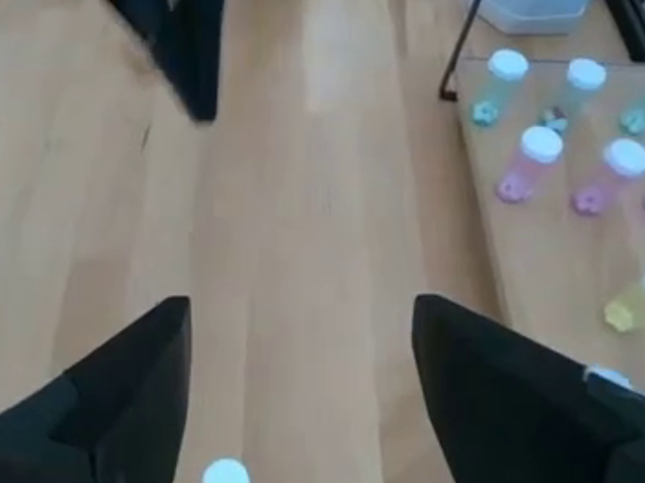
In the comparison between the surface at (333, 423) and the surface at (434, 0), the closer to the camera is the surface at (333, 423).
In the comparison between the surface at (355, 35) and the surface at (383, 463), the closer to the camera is the surface at (383, 463).
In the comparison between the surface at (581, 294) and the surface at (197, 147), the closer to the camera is the surface at (581, 294).
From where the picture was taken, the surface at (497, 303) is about 48 centimetres away.
